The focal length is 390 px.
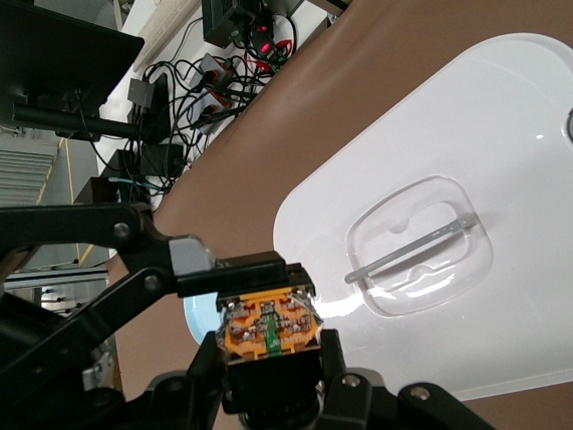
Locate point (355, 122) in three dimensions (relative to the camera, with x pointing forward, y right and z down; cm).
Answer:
(55.7, 10.0, -13.4)

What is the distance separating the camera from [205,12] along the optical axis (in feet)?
2.55

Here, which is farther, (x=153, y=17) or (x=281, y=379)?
(x=153, y=17)

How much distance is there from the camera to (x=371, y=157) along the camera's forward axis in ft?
1.16

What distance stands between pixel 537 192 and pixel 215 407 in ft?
0.78

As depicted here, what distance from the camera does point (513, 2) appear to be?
1.324 feet

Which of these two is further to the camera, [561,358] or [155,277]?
[561,358]

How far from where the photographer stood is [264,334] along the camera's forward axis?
0.13 meters

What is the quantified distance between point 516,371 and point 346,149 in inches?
9.01

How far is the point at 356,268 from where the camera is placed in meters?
0.36

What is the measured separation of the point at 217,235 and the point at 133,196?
15.98 inches

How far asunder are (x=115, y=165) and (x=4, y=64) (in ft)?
1.28

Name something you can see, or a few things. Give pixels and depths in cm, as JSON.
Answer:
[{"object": "orange switch", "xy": [271, 330], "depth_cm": 13.1}]

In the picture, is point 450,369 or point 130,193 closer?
point 450,369

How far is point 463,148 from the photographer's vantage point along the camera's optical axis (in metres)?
0.29

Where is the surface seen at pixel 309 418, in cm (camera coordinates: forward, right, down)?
(13.1, 0.8, 6.9)

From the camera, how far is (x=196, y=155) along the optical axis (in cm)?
91.2

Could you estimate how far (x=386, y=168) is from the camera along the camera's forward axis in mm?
342
